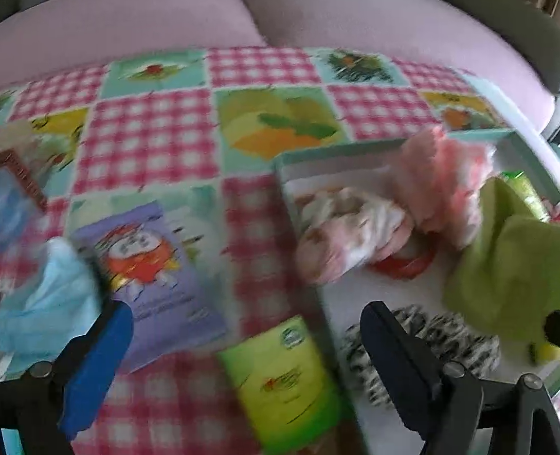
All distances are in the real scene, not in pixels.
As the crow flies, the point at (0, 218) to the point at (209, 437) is 19.6 cm.
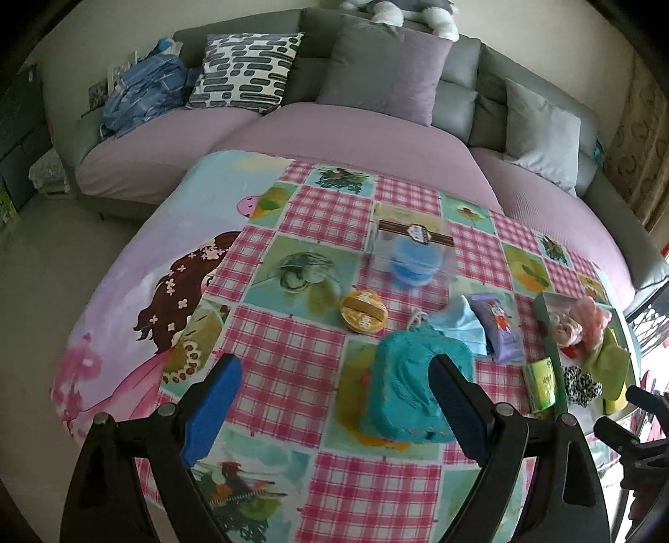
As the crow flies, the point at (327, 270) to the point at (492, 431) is 26.9 cm.
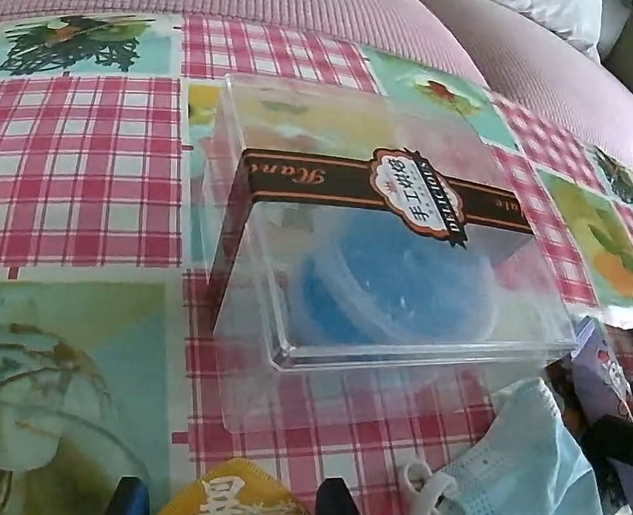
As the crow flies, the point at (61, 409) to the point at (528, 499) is 15.7 cm.
